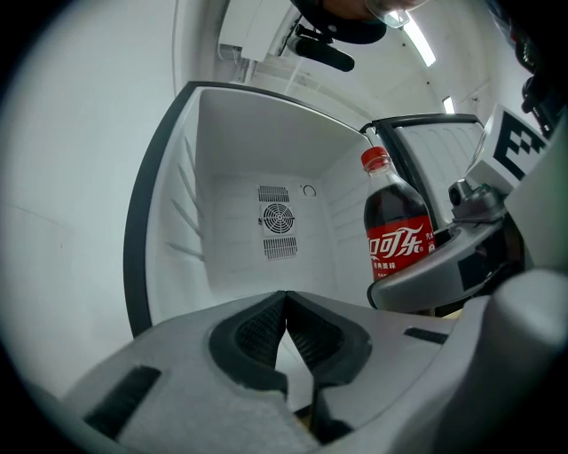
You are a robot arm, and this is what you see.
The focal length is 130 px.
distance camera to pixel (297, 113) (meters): 0.203
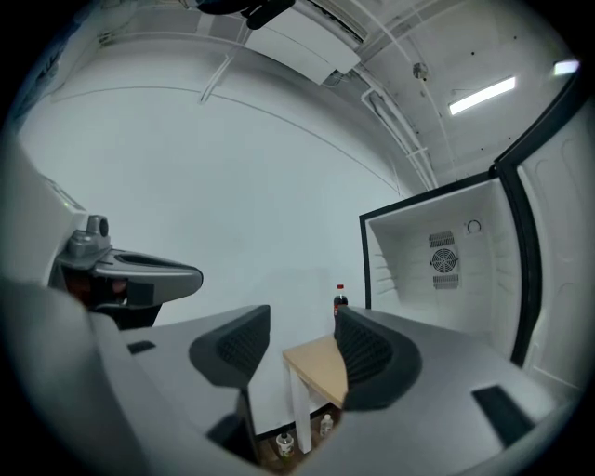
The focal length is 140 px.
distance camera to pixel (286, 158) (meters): 0.831
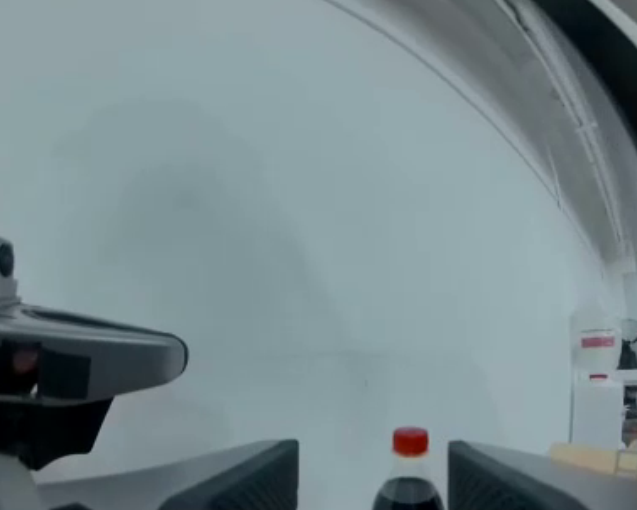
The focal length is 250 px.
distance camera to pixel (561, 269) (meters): 1.137
